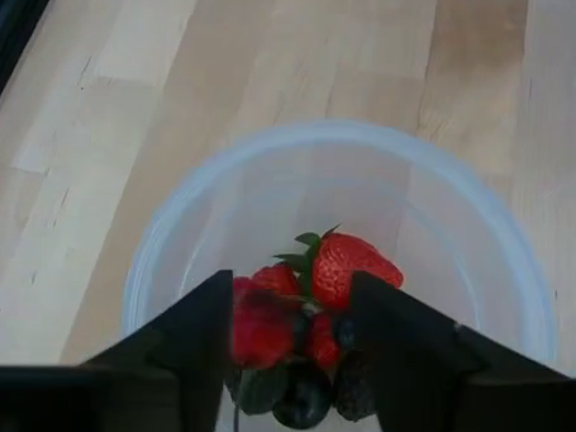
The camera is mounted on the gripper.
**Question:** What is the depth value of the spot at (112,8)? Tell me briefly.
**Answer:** 9.9 inches from the camera.

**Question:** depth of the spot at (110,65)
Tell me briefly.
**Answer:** I'd estimate 9.4 inches.

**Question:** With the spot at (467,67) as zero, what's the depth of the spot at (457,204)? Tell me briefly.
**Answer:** Roughly -4.1 inches.

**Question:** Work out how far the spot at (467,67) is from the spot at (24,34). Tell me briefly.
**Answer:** 10.4 inches or so.

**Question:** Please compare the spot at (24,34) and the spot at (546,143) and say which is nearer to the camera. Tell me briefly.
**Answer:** The spot at (546,143) is nearer the lens.

